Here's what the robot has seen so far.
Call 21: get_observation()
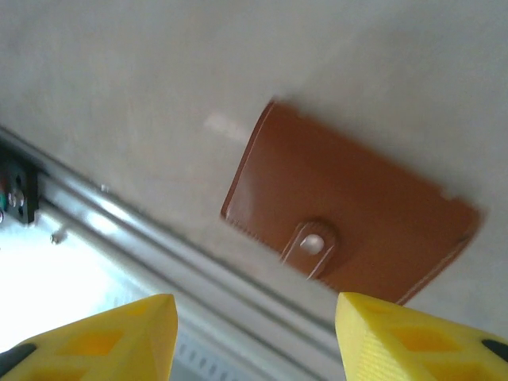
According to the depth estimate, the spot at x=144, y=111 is 198 millimetres from the camera.
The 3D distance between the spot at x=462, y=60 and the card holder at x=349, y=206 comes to 75 millimetres.
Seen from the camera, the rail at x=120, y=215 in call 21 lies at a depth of 245 millimetres.
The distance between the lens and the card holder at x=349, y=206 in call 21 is 149 millimetres.
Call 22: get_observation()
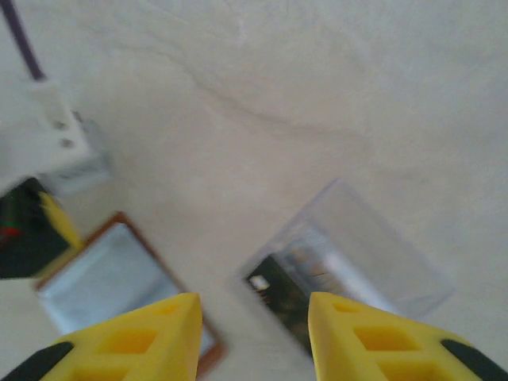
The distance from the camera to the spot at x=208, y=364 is 253 millimetres.
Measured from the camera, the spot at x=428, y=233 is 263 millimetres away.
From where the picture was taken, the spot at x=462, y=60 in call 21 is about 124 millimetres away.
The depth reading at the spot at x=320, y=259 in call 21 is 160 millimetres.
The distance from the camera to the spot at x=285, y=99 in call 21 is 159 millimetres.
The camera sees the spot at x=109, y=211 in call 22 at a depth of 293 millimetres.
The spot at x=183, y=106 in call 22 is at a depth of 309 millimetres.
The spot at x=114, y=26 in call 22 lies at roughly 337 millimetres from the camera.
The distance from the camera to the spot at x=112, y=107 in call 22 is 316 millimetres.
